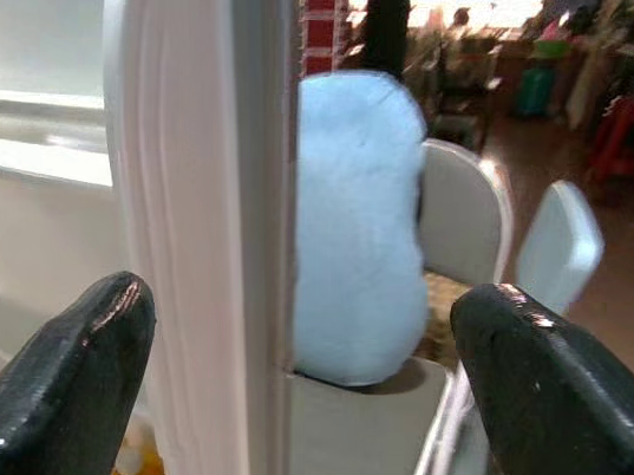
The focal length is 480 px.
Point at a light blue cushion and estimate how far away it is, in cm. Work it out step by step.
Pixel: (359, 318)
Edge pixels: (360, 72), (360, 384)
Size in pixels = 384 - 72 = 312 px
Real size ≈ 43.3 cm
Depth = focal length · real size / size in pixels = 480 · 43.3 / 312 = 66.6 cm
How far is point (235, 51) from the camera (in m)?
0.229
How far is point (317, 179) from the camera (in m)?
0.660
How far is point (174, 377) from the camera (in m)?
0.332
